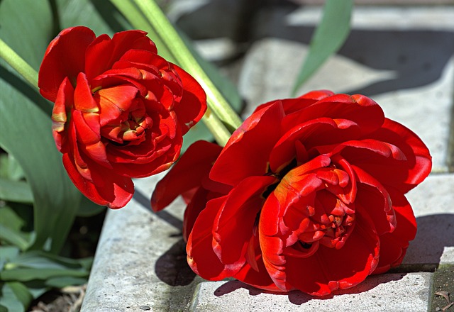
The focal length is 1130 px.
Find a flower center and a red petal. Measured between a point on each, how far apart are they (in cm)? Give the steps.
Flower center: at (316, 205), depth ≈ 40.5 cm
Red petal: at (335, 262), depth ≈ 42.9 cm
Difference in the image plane ≈ 2.4 cm
Depth difference = 42.9 − 40.5 = 2.4 cm
Straight-line distance = √(difference in the image plane² + depth difference²) = √(2.4² + 2.4²) = 3.4 cm
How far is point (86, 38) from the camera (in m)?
0.414
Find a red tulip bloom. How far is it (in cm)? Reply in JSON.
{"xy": [301, 195], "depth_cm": 39.9}
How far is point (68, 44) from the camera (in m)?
0.411
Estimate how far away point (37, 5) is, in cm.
56.0
